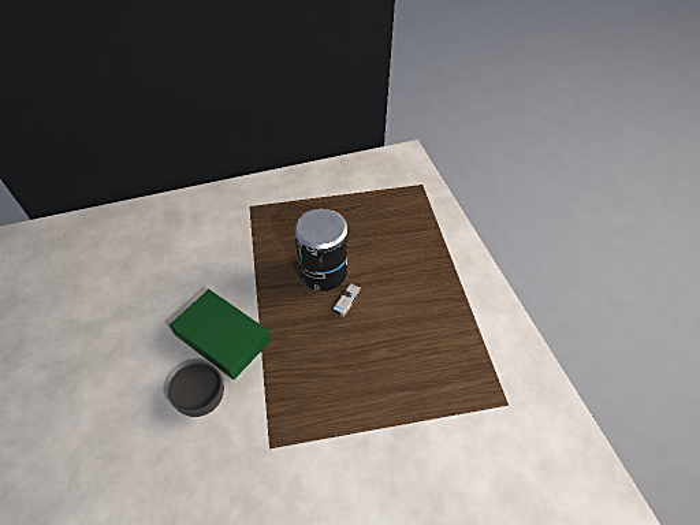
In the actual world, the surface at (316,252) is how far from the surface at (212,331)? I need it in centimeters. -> 17.8
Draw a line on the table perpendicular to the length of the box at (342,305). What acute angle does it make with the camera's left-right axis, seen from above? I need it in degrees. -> 29
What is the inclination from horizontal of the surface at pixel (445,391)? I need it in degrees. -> 0
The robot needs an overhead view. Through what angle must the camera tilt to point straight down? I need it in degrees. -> 38
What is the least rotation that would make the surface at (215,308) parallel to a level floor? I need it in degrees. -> 0
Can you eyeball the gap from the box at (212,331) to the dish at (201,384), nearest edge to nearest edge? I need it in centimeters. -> 0.6
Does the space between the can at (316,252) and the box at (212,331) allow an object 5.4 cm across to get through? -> Yes
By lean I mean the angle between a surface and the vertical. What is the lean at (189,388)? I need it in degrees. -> 90
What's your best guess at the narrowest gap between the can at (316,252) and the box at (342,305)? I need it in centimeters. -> 1.2
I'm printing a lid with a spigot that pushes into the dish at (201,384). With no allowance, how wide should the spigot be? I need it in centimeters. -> 6.3
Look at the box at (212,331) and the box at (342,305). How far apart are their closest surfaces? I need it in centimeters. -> 9.8
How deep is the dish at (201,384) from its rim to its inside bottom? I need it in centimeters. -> 1.9
